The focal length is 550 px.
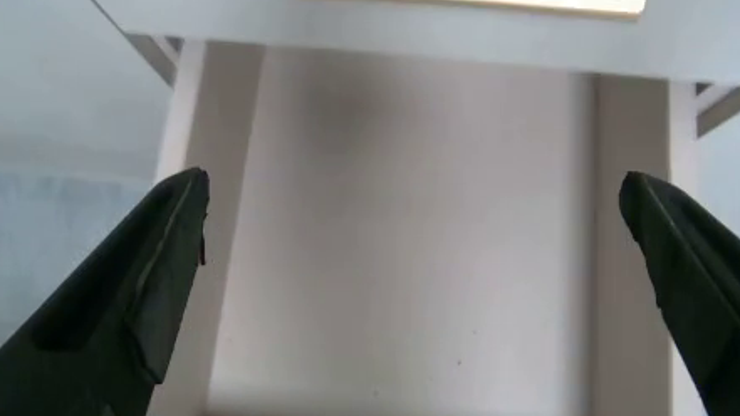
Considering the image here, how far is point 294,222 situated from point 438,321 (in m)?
0.153

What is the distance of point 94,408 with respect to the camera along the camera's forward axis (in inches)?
2.91

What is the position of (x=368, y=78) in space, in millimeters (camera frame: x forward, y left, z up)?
(508, 2, 121)

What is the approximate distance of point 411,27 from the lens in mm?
293

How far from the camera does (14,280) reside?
2.927 feet

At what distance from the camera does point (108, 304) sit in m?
0.083

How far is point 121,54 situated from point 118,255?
303 mm

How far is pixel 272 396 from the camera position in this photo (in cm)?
46.5

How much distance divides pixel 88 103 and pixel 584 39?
37.3 cm

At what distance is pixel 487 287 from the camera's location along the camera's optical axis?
46.6 centimetres

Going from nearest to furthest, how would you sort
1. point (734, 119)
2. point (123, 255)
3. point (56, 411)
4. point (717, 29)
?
point (56, 411), point (123, 255), point (717, 29), point (734, 119)

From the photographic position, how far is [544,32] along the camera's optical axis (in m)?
0.290

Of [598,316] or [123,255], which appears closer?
[123,255]

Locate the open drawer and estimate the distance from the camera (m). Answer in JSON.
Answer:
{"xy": [413, 270], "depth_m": 0.475}

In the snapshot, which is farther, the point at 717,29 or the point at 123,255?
the point at 717,29

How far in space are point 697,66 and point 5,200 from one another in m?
1.001

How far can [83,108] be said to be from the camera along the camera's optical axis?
0.456 meters

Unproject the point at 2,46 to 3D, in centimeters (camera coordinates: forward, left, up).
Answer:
(35.0, 23.5, 10.4)
